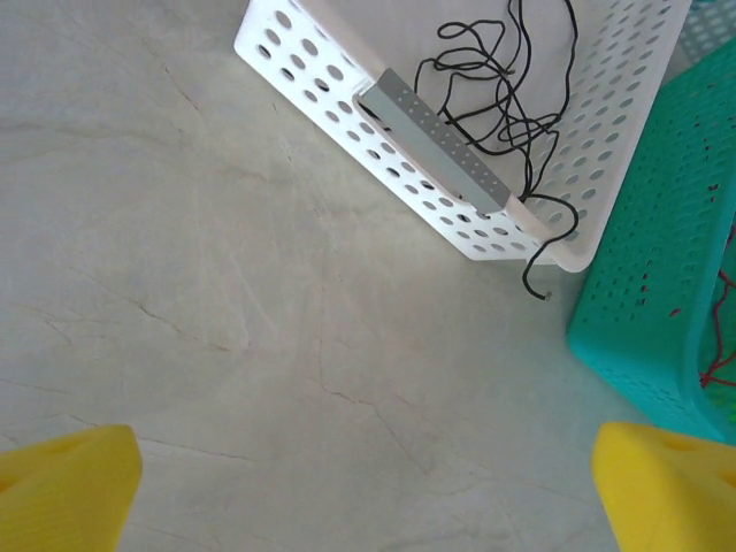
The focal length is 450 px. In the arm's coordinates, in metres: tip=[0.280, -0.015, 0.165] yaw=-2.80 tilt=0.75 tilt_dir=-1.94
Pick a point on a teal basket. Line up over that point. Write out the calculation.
Teal basket: at (642, 328)
Where the gripper would land: (207, 375)
Error right in the picture ≈ 0.244 m
Error up in the picture ≈ 0.018 m
Picture right, in the arm's axes = (cos(yaw), sin(yaw)) = (cos(-2.80), sin(-2.80)) = (-0.942, -0.335)
Picture up, in the arm's axes = (-sin(yaw), cos(yaw)) = (0.335, -0.942)
Move = error right · picture right + error up · picture up = 0.244 · (-0.942, -0.335) + 0.018 · (0.335, -0.942) = (-0.224, -0.099) m
Goal = tip + move = (0.280, -0.015) + (-0.224, -0.099) = (0.056, -0.114) m
Length of the move = √((-0.224)² + (-0.099)²) = 0.245 m
Lined up already (within 0.02 m)? 0.245 ≥ 0.02, so no
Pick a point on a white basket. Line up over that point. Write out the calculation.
White basket: at (323, 52)
Where the gripper would land: (207, 375)
Error right in the picture ≈ 0.027 m
Error up in the picture ≈ 0.134 m
Picture right, in the arm's axes = (cos(yaw), sin(yaw)) = (cos(-2.80), sin(-2.80)) = (-0.942, -0.335)
Picture up, in the arm's axes = (-sin(yaw), cos(yaw)) = (0.335, -0.942)
Move = error right · picture right + error up · picture up = 0.027 · (-0.942, -0.335) + 0.134 · (0.335, -0.942) = (0.019, -0.135) m
Goal = tip + move = (0.280, -0.015) + (0.019, -0.135) = (0.299, -0.150) m
Length of the move = √(0.019² + (-0.135)²) = 0.136 m
Lined up already (within 0.02 m)? 0.136 ≥ 0.02, so no
